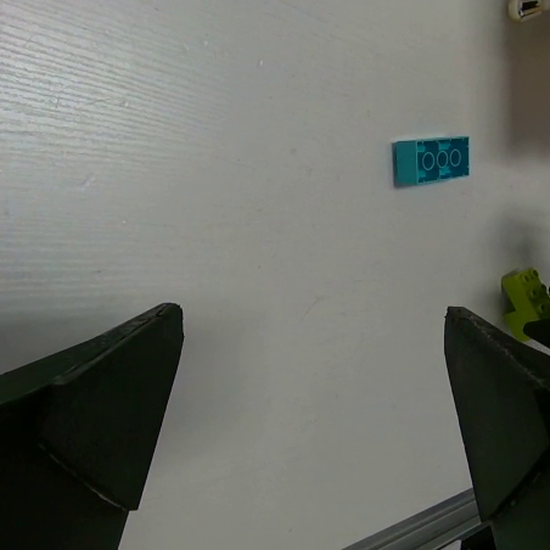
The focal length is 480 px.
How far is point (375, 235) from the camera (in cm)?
35.7
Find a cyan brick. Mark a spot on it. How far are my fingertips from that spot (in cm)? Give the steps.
Where the fingertips would meet: pixel (310, 316), depth ≈ 14.9 cm
Cyan brick: pixel (431, 161), depth ≈ 35.5 cm
Ahead = object depth − fingertip depth = 35.5 − 14.9 = 20.6 cm
Right of the fingertips ≈ 8.2 cm
Down from the fingertips ≈ -9.2 cm
Distance = √(ahead² + right² + down²) = √(20.6² + 8.2² + (-9.2)²) = 24.0 cm
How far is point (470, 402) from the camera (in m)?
0.121
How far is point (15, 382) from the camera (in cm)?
8.5
